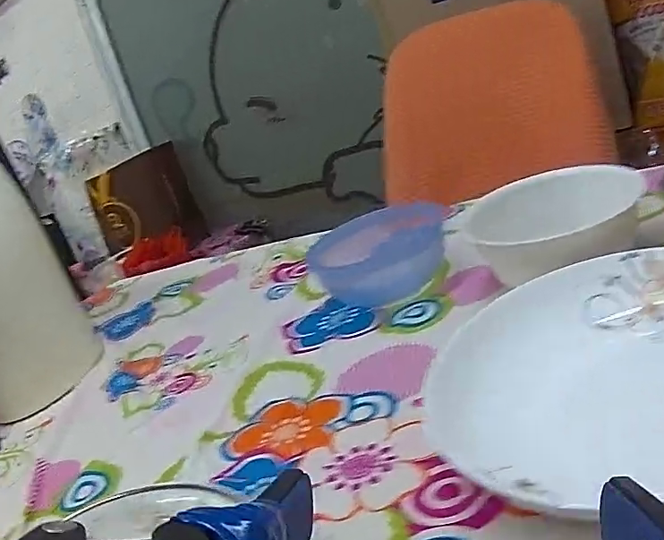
- Give me the range from the camera to point [104, 99]. Reply in plain English.
- Its depth is about 6.3 feet.
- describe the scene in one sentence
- A table with a bright floral tablecloth holds some dishes, with an orange chair behind it and dark gripper tips along the bottom edge.
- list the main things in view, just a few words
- blue bowl, white bowl, white plate, orange chair, floral tablecloth, cream cylindrical object
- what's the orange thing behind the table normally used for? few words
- sitting on
